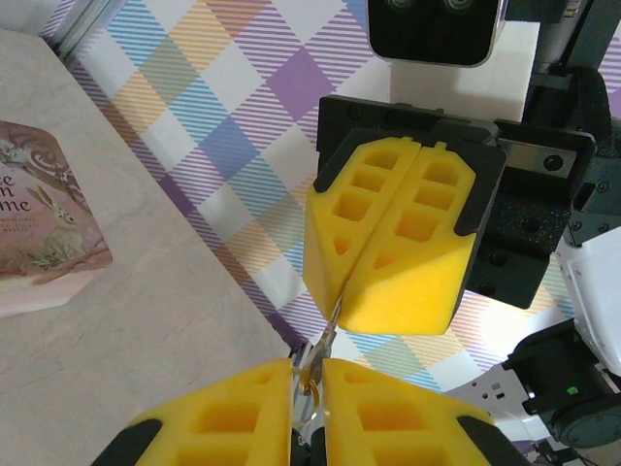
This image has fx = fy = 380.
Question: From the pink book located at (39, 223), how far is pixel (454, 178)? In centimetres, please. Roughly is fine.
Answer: 37 cm.

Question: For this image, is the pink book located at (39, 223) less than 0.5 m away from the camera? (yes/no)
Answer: Yes.

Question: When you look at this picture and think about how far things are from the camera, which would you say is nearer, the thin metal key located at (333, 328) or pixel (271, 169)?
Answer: The thin metal key located at (333, 328).

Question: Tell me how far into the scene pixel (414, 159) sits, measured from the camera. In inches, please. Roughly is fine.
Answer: 5 in.

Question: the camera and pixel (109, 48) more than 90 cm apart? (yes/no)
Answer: No.

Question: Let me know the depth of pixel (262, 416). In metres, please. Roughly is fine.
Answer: 0.07 m.

